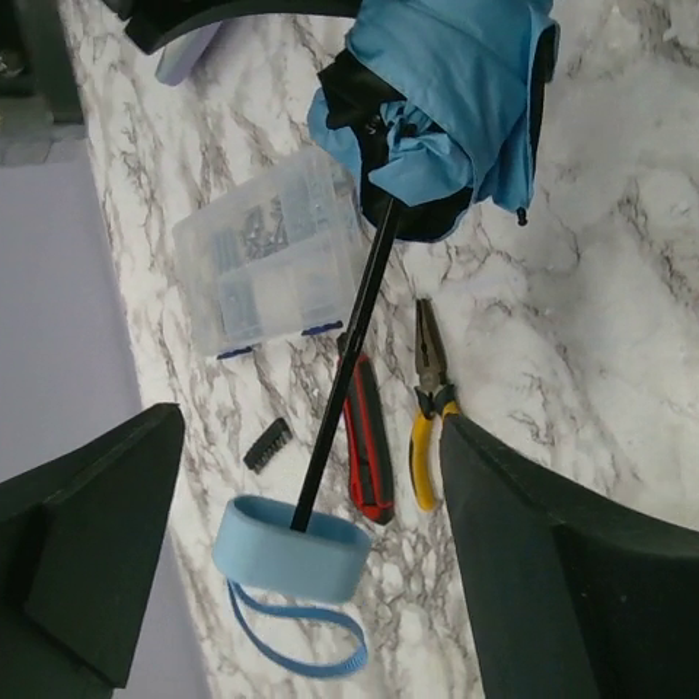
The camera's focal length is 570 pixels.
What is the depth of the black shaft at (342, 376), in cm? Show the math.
True span ≈ 12.5 cm
Edges: (296, 529), (396, 199)
Span in pixels = √((396 - 296)² + (529 - 199)²) = 345 px
Distance from the camera = focal length × true span / span in pixels = 570 × 12.5 / 345 = 20.7 cm
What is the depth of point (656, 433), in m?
0.339
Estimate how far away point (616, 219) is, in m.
0.338
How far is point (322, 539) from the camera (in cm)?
20.6
